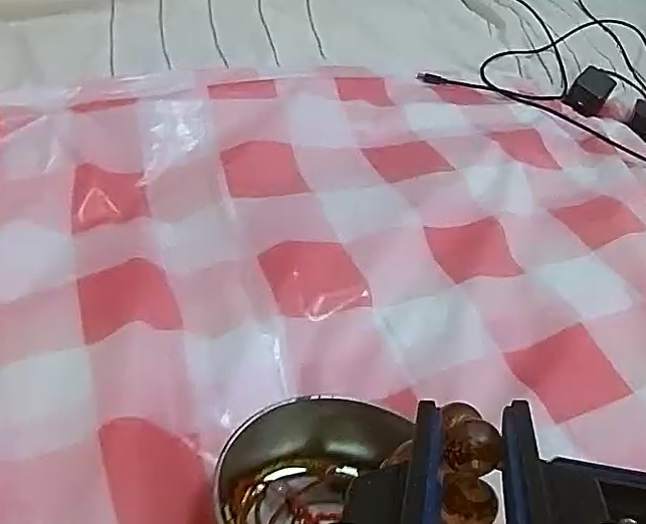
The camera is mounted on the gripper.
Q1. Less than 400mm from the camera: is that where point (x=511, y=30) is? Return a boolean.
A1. false

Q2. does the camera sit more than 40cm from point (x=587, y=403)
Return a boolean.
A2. false

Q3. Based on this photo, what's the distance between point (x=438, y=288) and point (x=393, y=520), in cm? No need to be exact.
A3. 28cm

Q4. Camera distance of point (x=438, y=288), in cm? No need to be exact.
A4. 36cm

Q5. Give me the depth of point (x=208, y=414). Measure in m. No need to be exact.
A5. 0.28m

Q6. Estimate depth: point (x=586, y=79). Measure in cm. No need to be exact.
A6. 66cm

